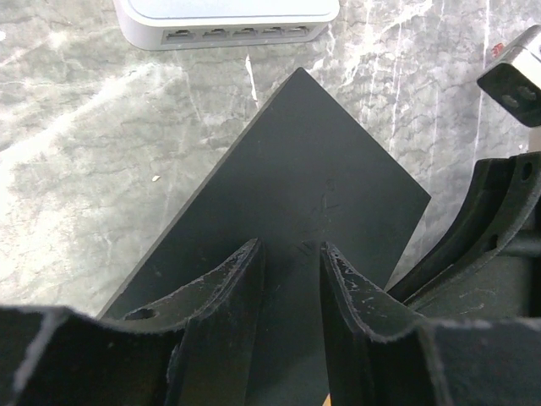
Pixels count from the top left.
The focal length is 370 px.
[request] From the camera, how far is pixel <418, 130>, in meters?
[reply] It's roughly 0.23 m from the lens.
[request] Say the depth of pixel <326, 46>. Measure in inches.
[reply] Depth: 8 in.
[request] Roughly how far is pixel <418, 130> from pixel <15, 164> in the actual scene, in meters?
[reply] Estimated: 0.21 m.
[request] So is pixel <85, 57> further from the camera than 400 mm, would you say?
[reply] no
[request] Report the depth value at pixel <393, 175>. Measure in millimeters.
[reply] 183 mm or so.
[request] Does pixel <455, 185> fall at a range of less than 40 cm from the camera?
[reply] yes
